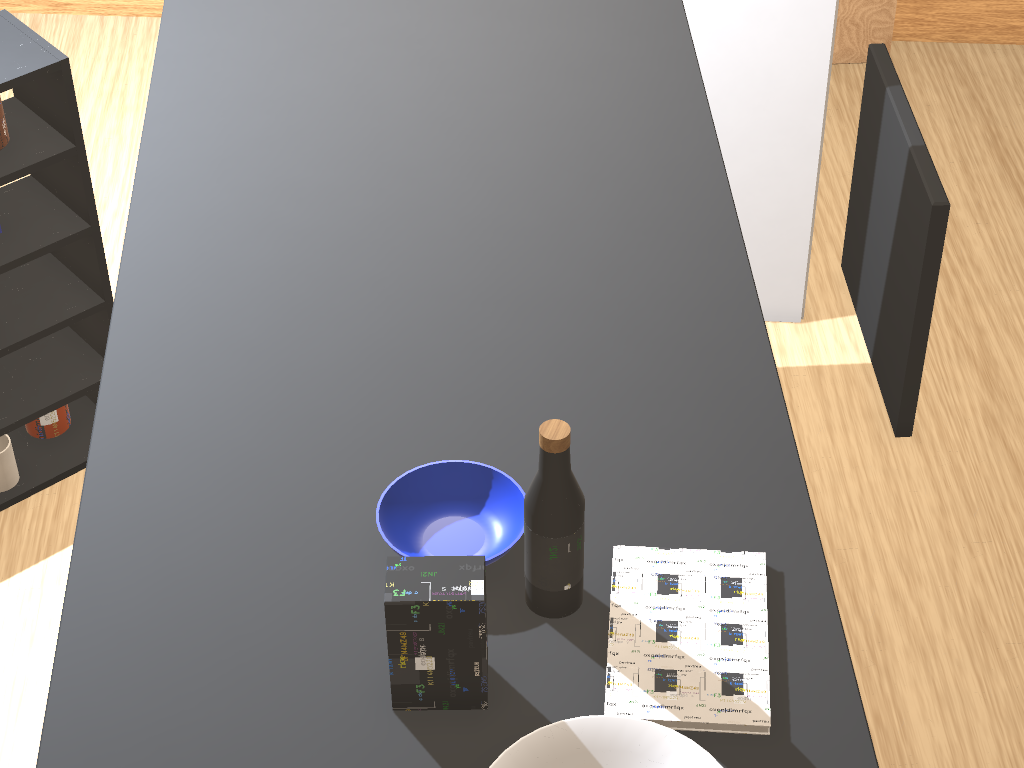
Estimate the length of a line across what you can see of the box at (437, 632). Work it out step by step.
Actual span ≈ 9.3 cm
Opposite edges: (386, 633), (486, 632)
Span in pixels = √((486 − 386)² + (633 − 632)²) = 100 px
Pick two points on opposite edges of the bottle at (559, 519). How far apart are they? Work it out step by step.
Actual span ≈ 5.9 cm
Opposite edges: (524, 519), (584, 519)
Span in pixels = 584 − 524 = 60 px
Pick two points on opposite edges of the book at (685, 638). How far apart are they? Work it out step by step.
Actual span ≈ 15.9 cm
Opposite edges: (608, 635), (767, 643)
Span in pixels = √((767 − 608)² + (643 − 635)²) = 159 px
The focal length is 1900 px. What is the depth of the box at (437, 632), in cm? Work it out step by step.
Depth = focal length × actual span / span in pixels = 1900 × 9.3 / 100 = 176.7 cm
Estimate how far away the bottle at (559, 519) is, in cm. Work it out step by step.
Depth = focal length × actual span / span in pixels = 1900 × 5.9 / 60 = 186.8 cm
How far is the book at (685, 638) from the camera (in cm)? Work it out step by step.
Depth = focal length × actual span / span in pixels = 1900 × 15.9 / 159 = 190.0 cm
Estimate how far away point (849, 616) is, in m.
3.15
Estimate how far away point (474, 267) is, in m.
2.40
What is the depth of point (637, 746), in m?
1.80
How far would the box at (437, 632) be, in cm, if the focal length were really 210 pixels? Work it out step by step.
Depth = focal length × actual span / span in pixels = 210 × 9.3 / 100 = 19.5 cm
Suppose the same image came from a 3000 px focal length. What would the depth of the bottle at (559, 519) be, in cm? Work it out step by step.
Depth = focal length × actual span / span in pixels = 3000 × 5.9 / 60 = 295.0 cm
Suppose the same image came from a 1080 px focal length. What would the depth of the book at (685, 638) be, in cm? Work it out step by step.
Depth = focal length × actual span / span in pixels = 1080 × 15.9 / 159 = 108.0 cm
